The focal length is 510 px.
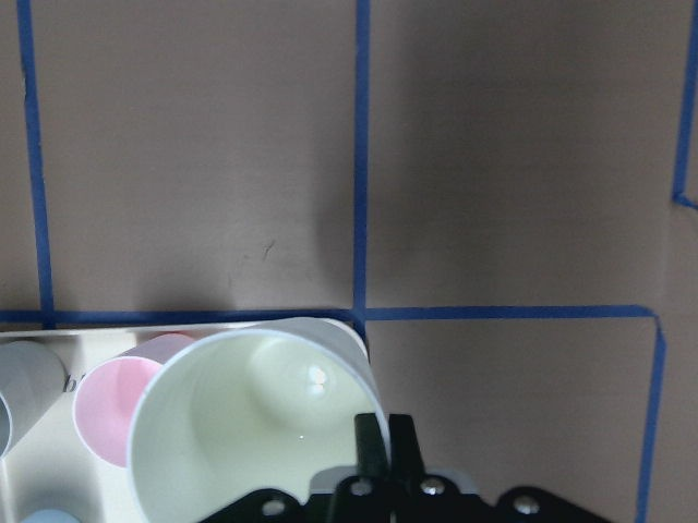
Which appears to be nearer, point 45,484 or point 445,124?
point 445,124

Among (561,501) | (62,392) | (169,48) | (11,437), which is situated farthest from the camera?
(62,392)

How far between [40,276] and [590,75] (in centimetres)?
43.2

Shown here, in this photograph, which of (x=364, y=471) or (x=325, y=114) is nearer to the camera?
(x=364, y=471)

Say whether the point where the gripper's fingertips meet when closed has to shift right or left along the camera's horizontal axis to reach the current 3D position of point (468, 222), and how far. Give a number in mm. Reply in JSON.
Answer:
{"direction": "right", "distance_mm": 75}

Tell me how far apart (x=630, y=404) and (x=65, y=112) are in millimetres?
486

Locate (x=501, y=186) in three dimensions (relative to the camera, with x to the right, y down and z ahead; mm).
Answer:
(111, -57, 377)

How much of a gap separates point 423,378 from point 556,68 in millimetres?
252

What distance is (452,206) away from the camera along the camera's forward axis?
378 mm

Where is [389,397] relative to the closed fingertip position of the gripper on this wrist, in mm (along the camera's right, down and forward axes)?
(18, 49, 242)

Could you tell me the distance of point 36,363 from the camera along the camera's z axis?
36.4 centimetres

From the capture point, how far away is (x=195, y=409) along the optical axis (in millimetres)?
196

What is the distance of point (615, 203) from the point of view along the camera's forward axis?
0.380 metres

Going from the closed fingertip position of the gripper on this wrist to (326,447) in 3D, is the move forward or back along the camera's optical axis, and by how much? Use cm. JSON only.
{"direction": "forward", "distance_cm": 5.2}

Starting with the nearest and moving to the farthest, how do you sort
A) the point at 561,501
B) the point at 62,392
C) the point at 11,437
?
the point at 561,501, the point at 11,437, the point at 62,392

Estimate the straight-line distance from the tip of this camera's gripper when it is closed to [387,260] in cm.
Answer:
23.2

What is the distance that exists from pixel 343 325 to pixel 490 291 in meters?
0.116

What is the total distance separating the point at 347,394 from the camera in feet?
0.704

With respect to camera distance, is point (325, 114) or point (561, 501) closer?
point (561, 501)

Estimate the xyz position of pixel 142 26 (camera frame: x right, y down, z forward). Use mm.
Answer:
(-147, -166, 354)

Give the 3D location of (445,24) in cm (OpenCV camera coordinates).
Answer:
(6.6, -16.9, 35.7)

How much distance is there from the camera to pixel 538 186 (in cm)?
37.7

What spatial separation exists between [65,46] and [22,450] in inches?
12.18

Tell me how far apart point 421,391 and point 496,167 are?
18.3 cm

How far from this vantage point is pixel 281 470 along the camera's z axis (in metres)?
0.206

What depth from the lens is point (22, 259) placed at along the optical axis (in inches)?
14.90

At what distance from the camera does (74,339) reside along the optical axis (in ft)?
1.266
